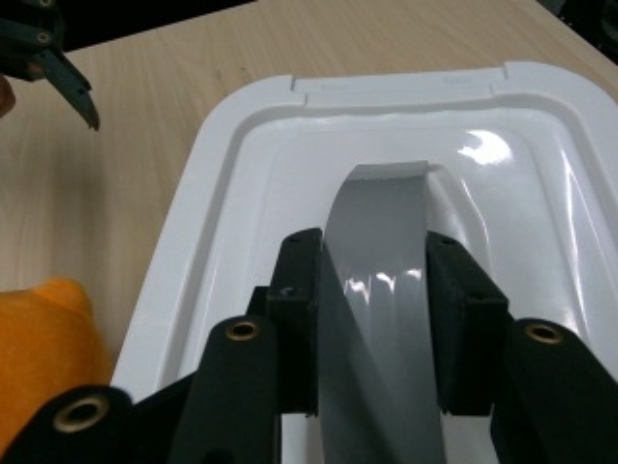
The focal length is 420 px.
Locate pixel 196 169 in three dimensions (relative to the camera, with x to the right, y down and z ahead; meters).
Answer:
(-0.047, -0.026, 0.176)

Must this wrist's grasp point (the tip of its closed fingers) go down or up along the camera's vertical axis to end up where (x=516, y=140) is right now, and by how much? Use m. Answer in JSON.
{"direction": "up", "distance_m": 0.047}

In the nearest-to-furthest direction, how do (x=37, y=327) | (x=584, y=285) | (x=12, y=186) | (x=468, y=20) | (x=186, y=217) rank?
(x=584, y=285) → (x=186, y=217) → (x=37, y=327) → (x=12, y=186) → (x=468, y=20)

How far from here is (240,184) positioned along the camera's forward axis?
180mm

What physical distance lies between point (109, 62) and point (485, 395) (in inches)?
19.48

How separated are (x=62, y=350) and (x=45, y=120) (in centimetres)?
30.0

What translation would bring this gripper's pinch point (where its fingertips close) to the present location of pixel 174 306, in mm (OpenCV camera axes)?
(-53, 16, 14)

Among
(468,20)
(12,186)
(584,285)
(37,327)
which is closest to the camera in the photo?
(584,285)

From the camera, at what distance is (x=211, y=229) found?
164 millimetres

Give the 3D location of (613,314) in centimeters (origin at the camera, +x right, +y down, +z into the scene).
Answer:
(9.1, 2.5, 12.1)

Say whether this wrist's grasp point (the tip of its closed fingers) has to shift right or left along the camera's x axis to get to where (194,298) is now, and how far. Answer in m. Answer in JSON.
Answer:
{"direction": "left", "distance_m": 0.051}

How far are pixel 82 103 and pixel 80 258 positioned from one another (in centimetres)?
13.6

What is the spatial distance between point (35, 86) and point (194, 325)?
0.435 metres

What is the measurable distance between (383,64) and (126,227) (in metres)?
0.273

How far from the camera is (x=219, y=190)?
17.2 cm

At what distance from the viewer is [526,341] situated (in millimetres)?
65

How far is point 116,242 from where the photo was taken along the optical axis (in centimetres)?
31.9

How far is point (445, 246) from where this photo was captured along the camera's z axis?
9.0 centimetres

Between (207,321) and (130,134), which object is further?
(130,134)

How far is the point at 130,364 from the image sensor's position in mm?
111

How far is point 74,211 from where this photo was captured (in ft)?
1.121

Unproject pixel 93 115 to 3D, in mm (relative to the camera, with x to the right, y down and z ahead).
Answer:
(-117, -64, 232)

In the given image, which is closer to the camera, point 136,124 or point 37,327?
point 37,327

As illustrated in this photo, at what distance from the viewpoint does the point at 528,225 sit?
159 mm

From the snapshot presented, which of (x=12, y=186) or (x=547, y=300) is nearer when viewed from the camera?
(x=547, y=300)

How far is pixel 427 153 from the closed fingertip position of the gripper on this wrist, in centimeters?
8.8

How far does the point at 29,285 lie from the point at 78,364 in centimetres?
14.2
